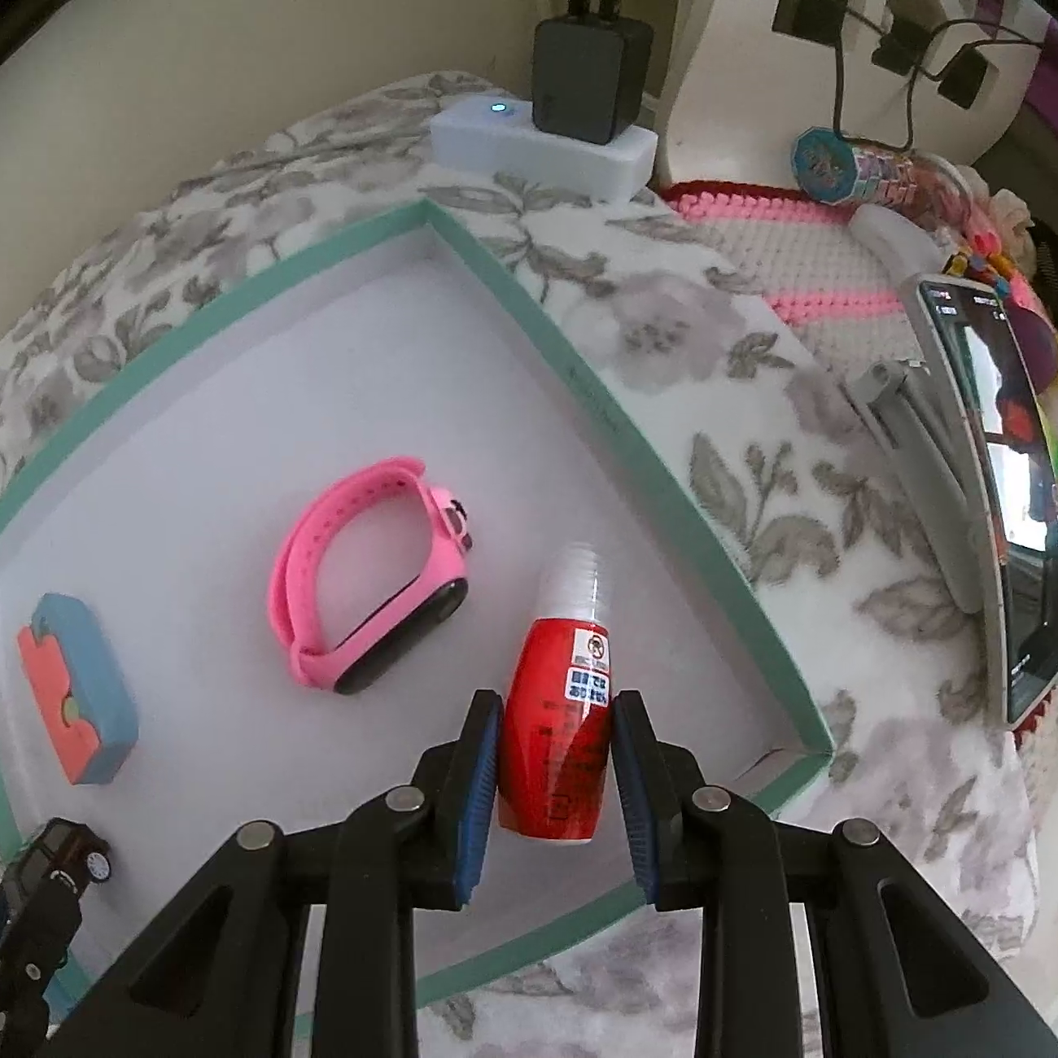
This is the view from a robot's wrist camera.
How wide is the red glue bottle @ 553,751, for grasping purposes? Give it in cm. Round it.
2
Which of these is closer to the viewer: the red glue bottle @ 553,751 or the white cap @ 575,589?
red glue bottle
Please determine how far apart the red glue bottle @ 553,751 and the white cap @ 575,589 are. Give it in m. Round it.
0.04
